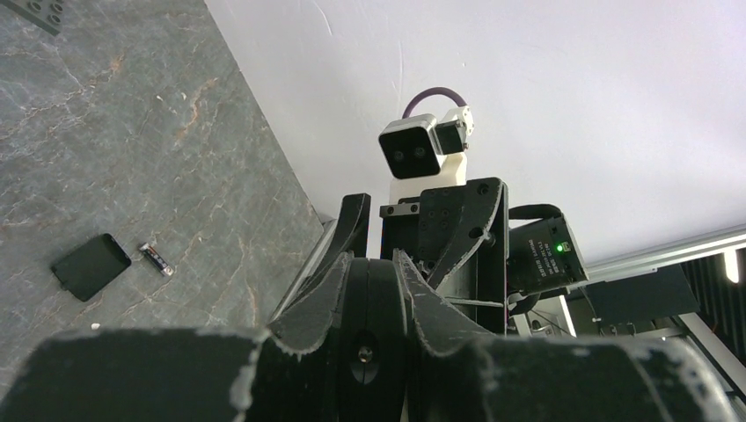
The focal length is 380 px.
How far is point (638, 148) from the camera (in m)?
0.689
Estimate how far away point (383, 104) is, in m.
0.724
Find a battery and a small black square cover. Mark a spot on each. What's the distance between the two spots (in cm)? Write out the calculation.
Battery: at (154, 257), depth ≈ 39.2 cm
Small black square cover: at (86, 270), depth ≈ 32.7 cm
Offset across the image ≈ 2.2 cm
Depth offset = 39.2 − 32.7 = 6.5 cm
Straight-line distance = √(offset across the image² + depth offset²) = √(2.2² + 6.5²) = 6.9 cm
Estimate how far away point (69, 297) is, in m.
0.311
